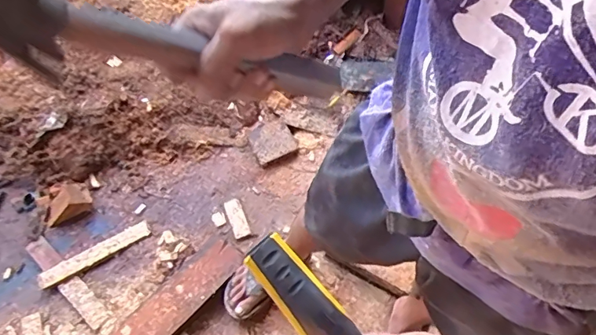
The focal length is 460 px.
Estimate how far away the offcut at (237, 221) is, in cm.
129.4
